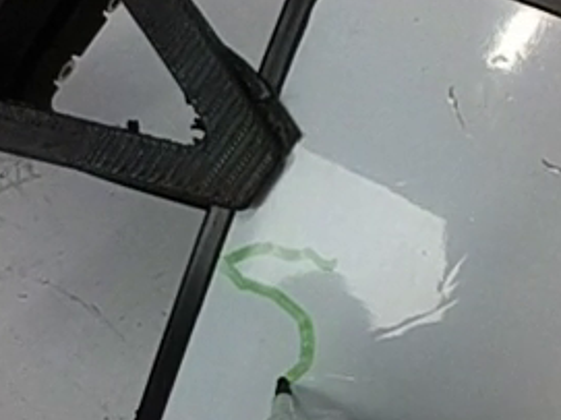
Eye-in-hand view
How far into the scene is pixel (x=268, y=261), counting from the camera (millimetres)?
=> 137 millimetres
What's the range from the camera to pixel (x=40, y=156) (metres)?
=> 0.131 metres
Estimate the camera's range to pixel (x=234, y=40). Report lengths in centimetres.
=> 46.2 centimetres
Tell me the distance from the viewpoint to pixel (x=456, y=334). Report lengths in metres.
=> 0.126 metres
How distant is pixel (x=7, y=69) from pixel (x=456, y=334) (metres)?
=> 0.105 metres
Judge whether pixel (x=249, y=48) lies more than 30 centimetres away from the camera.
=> yes
